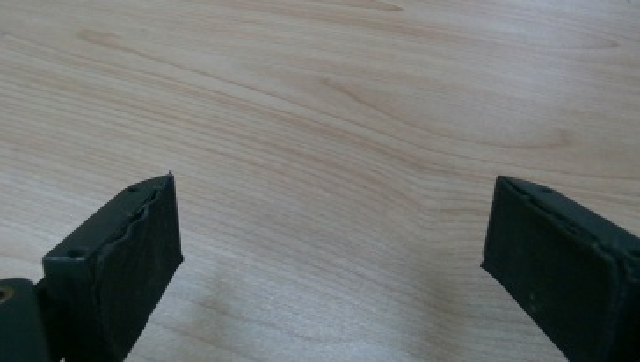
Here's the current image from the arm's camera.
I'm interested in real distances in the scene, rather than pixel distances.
The vector from the point at (482, 225) to the point at (472, 347) has a length of 3.9 cm.
The camera is separated from the point at (454, 51) by 17.3 cm.
From where the picture was taken, the point at (472, 347) is about 11.2 cm away.
The scene depth at the point at (146, 81) is 15.6 cm.
In this photo, of the point at (104, 252) and the point at (482, 225), the one closer to the camera is the point at (104, 252).
From the viewpoint of this photo, the point at (385, 78) is 16.3 cm away.
